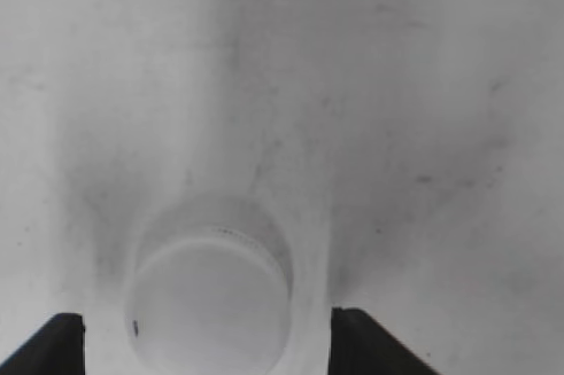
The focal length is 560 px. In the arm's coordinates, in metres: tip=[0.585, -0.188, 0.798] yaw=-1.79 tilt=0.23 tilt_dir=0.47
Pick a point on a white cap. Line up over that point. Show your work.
White cap: pixel (207, 314)
Spot straight below the gripper: (217, 318)
Gap right in the picture ≈ -0.002 m
Gap up in the picture ≈ 0.002 m
Picture right, in the arm's axes = (cos(yaw), sin(yaw)) = (cos(-1.79), sin(-1.79)) = (-0.217, -0.976)
Picture up, in the arm's axes = (-sin(yaw), cos(yaw)) = (0.976, -0.217)
Move = gap right · picture right + gap up · picture up = -0.002 · (-0.217, -0.976) + 0.002 · (0.976, -0.217) = (0.002, 0.002) m
Goal = tip + move = (0.585, -0.188) + (0.002, 0.002) = (0.587, -0.186) m
Distance to move = √(0.002² + 0.002²) = 0.003 m
Lined up to begin with (within 0.02 m)? 0.003 < 0.02, so yes
